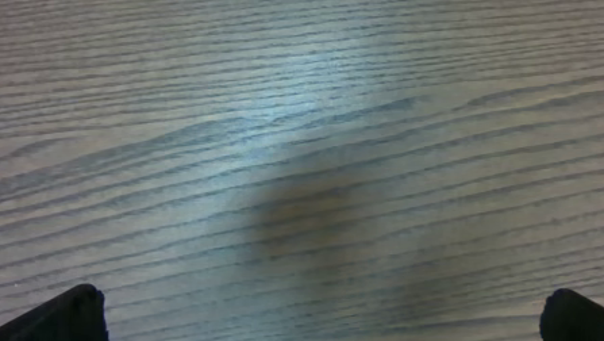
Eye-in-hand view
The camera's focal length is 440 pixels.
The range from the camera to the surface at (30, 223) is 9.4 inches.
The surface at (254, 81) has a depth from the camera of 9.1 inches.
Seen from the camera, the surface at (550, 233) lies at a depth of 9.1 inches.
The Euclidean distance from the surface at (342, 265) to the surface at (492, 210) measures 3.4 inches.
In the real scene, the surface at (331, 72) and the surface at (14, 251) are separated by 7.5 inches, point to point.
